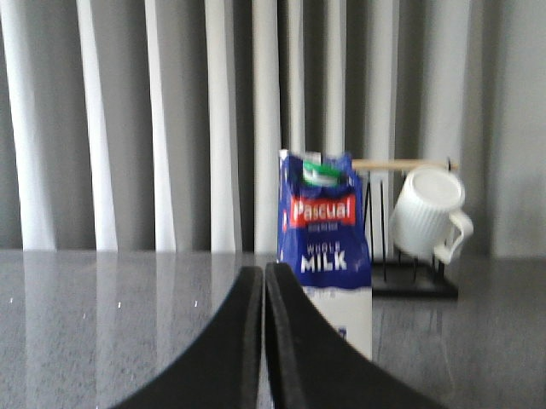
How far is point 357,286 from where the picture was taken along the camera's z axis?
1.015 ft

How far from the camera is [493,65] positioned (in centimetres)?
76.1

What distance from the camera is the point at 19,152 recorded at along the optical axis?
786mm

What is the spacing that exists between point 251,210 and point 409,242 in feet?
1.077

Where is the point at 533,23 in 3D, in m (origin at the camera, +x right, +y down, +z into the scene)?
(0.441, -0.279, 0.719)

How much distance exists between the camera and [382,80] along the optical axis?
734 millimetres

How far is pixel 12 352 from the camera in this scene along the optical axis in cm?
44.2

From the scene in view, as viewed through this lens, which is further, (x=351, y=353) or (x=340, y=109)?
(x=340, y=109)

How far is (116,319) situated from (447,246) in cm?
43.7

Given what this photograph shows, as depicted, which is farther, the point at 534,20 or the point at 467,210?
the point at 467,210

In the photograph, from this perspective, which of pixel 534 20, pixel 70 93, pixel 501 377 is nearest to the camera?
pixel 501 377

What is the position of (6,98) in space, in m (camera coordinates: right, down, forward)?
(-0.503, -0.168, 0.800)

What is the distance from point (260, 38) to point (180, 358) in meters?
0.725

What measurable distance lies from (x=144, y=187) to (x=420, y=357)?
1.934 feet

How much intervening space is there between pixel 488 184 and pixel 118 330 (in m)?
0.681

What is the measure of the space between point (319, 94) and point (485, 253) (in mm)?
433

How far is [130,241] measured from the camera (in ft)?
2.664

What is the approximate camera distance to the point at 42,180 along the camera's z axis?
31.13 inches

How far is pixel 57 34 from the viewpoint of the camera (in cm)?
78.9

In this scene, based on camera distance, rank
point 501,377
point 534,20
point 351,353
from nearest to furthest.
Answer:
point 351,353 < point 501,377 < point 534,20

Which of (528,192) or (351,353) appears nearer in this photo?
(351,353)

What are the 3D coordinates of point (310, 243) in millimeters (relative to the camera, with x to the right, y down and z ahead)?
(27, 40, 303)

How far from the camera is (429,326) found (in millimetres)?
492
